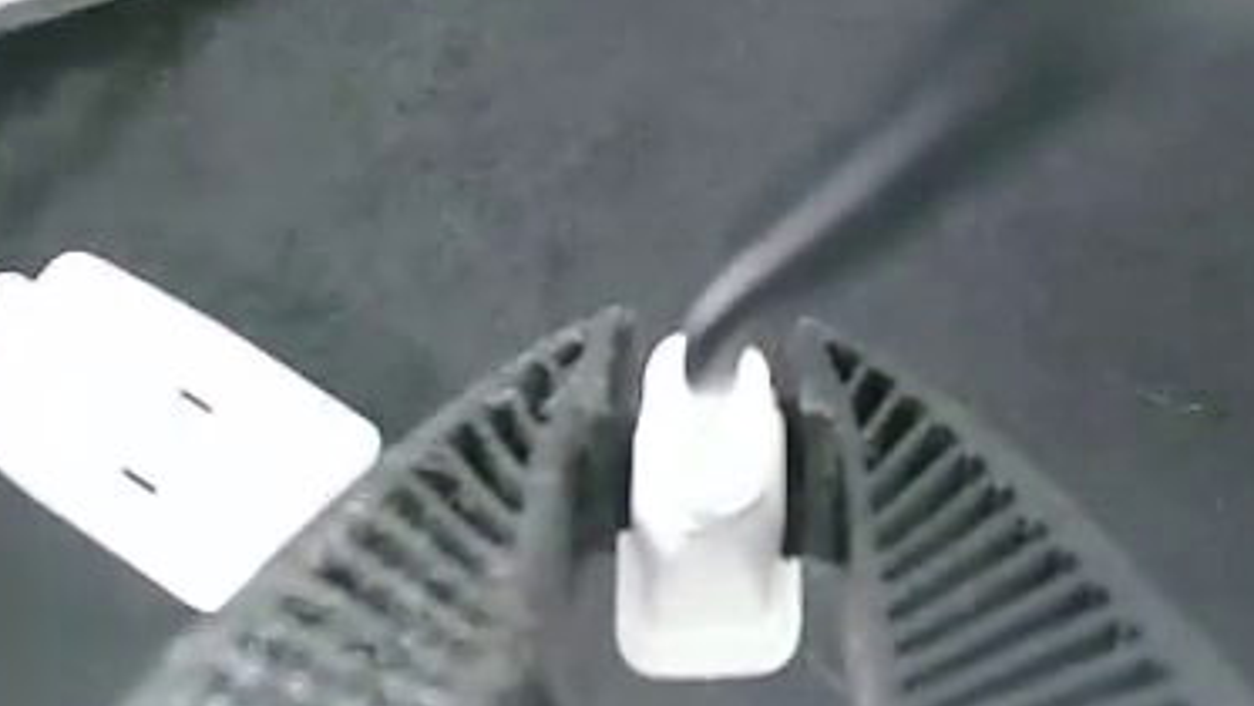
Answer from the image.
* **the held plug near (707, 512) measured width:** 12 mm
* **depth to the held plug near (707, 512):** 119 mm
